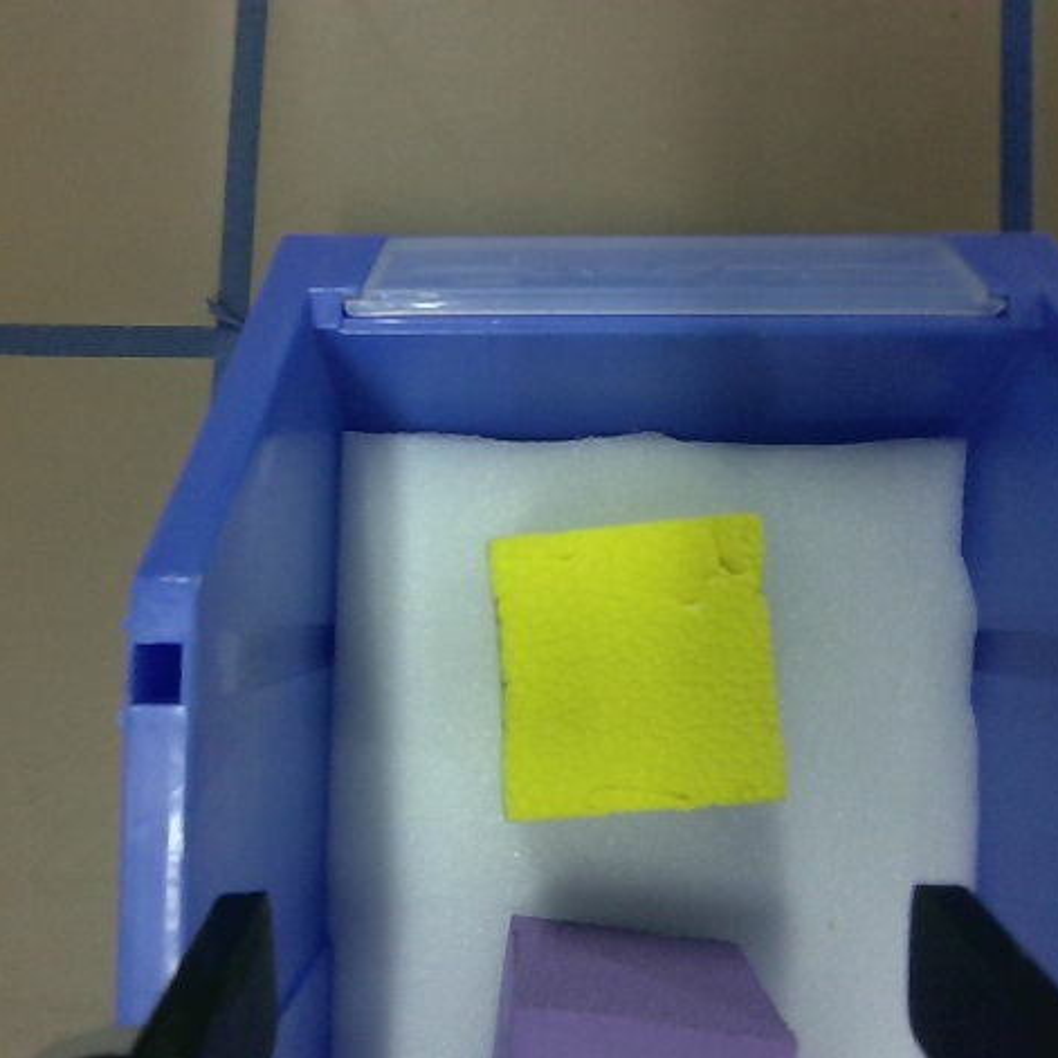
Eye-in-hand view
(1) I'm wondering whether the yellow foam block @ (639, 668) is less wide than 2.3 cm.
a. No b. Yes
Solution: a. No
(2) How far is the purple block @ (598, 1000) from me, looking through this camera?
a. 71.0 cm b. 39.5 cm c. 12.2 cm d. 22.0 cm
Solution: d. 22.0 cm
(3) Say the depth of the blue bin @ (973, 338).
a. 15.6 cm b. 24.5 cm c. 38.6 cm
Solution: b. 24.5 cm
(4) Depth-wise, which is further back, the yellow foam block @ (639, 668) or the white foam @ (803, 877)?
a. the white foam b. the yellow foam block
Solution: a. the white foam
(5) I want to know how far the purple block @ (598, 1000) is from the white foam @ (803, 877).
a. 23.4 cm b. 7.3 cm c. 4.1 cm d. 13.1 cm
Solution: b. 7.3 cm
